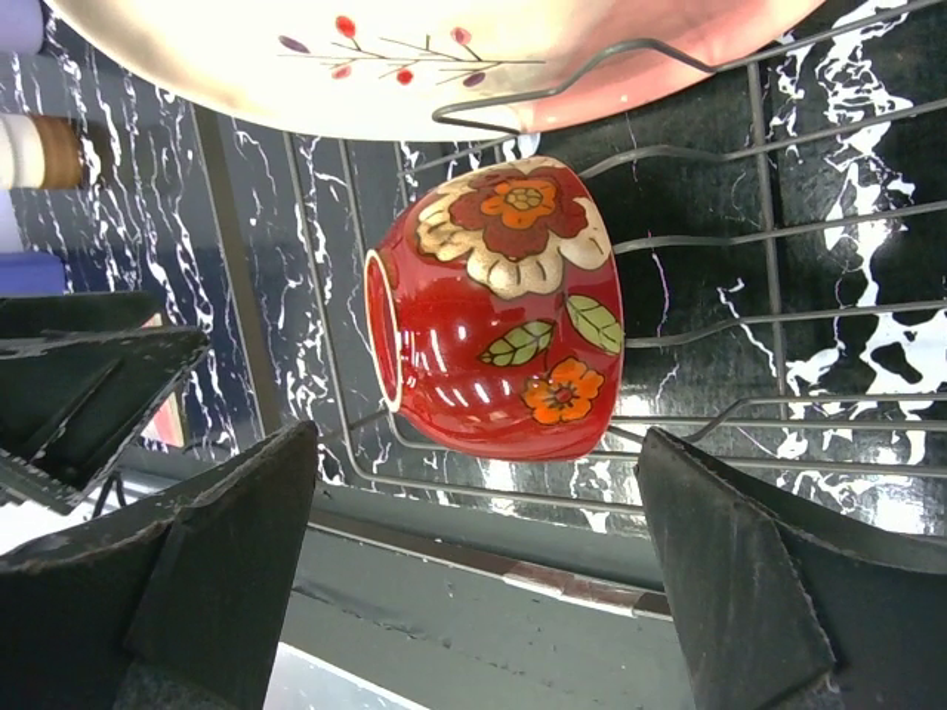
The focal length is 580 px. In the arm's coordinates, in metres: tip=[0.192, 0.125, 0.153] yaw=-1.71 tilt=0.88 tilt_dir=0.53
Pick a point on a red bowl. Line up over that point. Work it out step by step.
Red bowl: pixel (494, 299)
Spot straight below the gripper: (549, 401)
Gap right in the image ≈ -0.013 m
Gap up in the image ≈ 0.032 m
Image right, in the arm's axes = (cos(yaw), sin(yaw)) = (cos(-1.71), sin(-1.71)) = (-0.139, -0.990)
Image up, in the arm's axes = (-sin(yaw), cos(yaw)) = (0.990, -0.139)
Move = gap right × image right + gap up × image up = -0.013 × (-0.139, -0.990) + 0.032 × (0.990, -0.139) = (0.033, 0.008) m
New position = tip + move = (0.192, 0.125) + (0.033, 0.008) = (0.225, 0.133) m
Length of the move = √(0.033² + 0.008²) = 0.034 m
Already lined up (within 0.02 m)? 0.034 ≥ 0.02, so no
